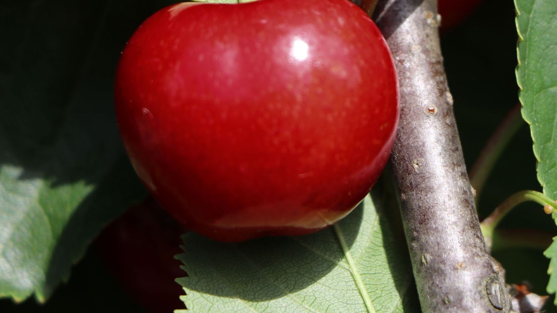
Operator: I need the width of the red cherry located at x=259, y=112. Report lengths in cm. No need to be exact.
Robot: I'd estimate 2 cm.
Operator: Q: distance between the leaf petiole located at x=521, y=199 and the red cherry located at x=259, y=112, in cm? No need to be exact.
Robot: Looks like 3 cm.
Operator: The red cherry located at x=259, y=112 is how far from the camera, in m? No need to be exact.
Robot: The red cherry located at x=259, y=112 sits about 0.08 m away.
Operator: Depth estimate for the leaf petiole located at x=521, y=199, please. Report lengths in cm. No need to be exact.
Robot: The leaf petiole located at x=521, y=199 sits about 9 cm away.
